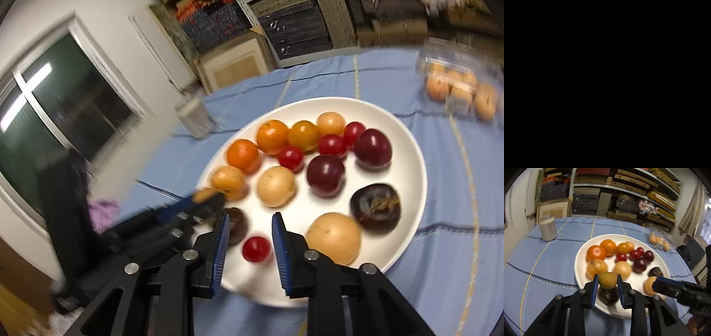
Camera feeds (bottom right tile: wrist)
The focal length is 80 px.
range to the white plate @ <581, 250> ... 18.5 centimetres
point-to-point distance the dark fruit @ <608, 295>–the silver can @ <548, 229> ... 27.2 centimetres
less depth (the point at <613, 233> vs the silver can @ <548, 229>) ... the silver can @ <548, 229>
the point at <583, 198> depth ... 93.8 centimetres
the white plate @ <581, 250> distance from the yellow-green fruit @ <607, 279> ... 11.0 centimetres
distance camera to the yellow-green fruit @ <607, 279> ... 10.4 centimetres
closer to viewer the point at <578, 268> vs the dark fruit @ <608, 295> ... the dark fruit @ <608, 295>
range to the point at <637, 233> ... 41.4 centimetres
